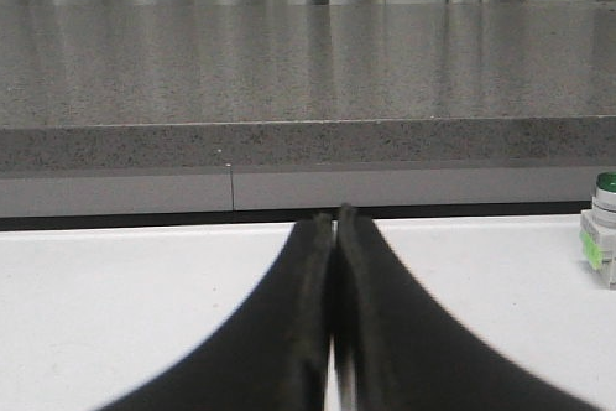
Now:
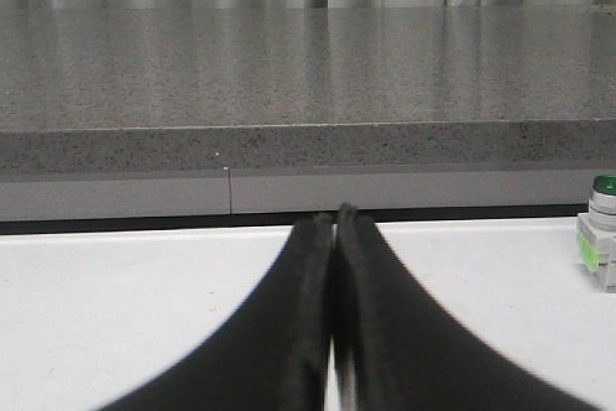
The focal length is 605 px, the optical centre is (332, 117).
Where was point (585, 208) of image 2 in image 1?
[589, 205]
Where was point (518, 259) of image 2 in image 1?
[522, 256]
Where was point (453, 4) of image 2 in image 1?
[455, 1]
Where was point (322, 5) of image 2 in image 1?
[324, 2]
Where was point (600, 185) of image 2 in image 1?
[603, 181]
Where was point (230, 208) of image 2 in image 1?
[233, 205]
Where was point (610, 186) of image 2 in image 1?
[613, 183]
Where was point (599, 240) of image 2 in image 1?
[602, 237]
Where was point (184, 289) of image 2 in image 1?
[187, 285]
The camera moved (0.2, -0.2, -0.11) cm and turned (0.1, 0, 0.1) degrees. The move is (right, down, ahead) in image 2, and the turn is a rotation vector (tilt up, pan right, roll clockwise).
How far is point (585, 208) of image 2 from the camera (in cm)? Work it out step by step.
In image 1: (589, 205)
Lens distortion: small
With the camera's turn undone = (589, 205) rotated by (-0.1, 0, -0.1) degrees = (589, 206)
Parallax in x = 589 - 585 = 4 px, too small to triangulate
Depth by eye ≈ 56.0 cm
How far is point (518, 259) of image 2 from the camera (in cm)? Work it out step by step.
In image 1: (522, 256)
Lens distortion: small
With the camera's turn undone = (522, 256) rotated by (-0.1, 0, -0.1) degrees = (522, 257)
Parallax in x = 522 - 518 = 4 px, too small to triangulate
Depth by eye ≈ 49.0 cm
